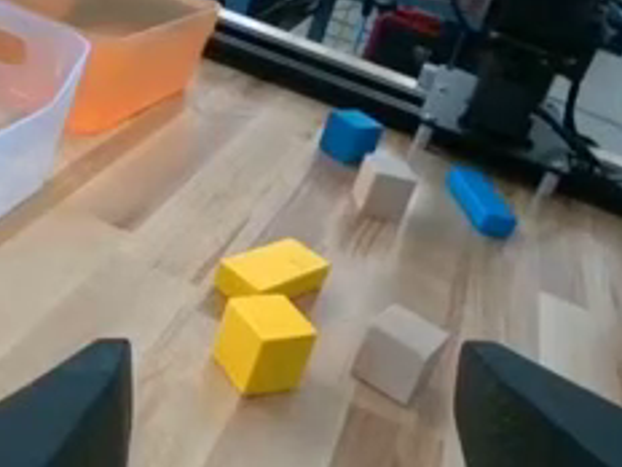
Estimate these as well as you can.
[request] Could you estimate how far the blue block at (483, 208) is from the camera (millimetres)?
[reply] 601 millimetres
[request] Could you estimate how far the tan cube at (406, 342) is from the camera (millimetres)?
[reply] 387 millimetres
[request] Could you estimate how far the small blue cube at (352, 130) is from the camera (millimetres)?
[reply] 628 millimetres
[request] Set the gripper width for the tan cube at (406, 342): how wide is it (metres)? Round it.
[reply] 0.03 metres
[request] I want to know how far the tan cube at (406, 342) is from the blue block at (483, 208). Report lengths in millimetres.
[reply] 244 millimetres
